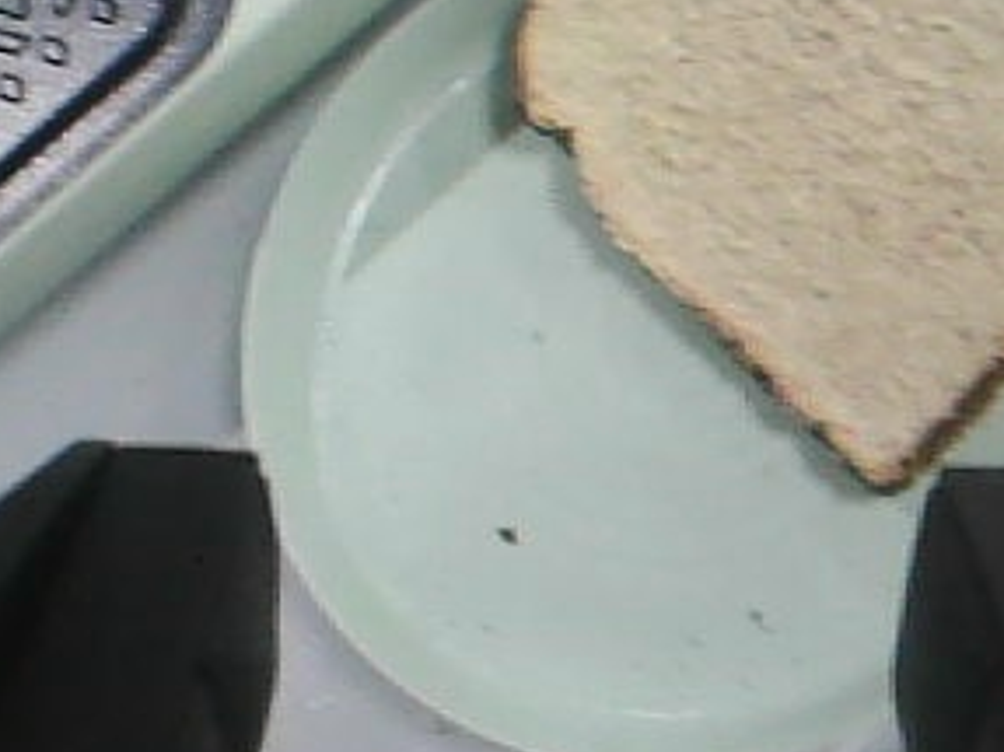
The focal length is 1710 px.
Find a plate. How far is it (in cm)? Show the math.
Location: (550, 508)
Edges: (317, 601), (701, 326)
Apparent size = √((701 - 317)² + (601 - 326)²) = 472 px
Actual size ≈ 10.0 cm
Depth = focal length · actual size / apparent size = 1710 · 10.0 / 472 = 36.2 cm
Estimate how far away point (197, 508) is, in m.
0.106
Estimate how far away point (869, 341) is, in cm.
34.9
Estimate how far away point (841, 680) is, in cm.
34.6
